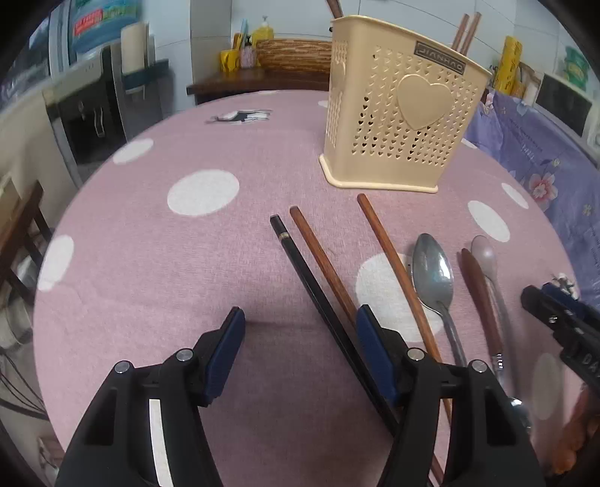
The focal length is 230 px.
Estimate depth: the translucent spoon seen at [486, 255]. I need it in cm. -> 15.3
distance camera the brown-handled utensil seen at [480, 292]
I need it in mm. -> 135
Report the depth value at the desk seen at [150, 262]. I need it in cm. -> 14.2
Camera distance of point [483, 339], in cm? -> 12.0
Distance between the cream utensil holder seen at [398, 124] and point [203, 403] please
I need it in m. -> 0.216
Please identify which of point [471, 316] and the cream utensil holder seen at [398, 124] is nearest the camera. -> point [471, 316]
